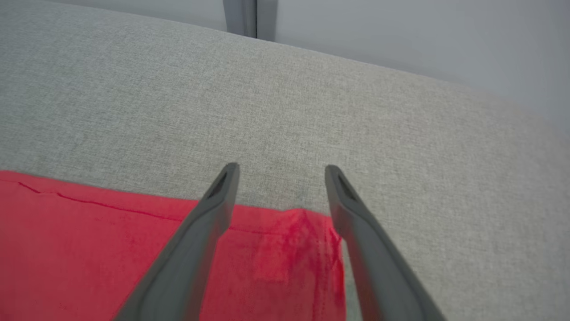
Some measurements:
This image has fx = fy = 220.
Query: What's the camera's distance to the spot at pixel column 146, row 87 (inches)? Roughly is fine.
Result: 7 inches
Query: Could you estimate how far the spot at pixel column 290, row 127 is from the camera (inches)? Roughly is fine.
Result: 7 inches
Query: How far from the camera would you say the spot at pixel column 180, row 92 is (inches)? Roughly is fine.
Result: 7 inches
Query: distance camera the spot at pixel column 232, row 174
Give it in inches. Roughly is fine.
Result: 4 inches
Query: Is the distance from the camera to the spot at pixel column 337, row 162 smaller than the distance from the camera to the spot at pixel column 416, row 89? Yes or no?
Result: Yes
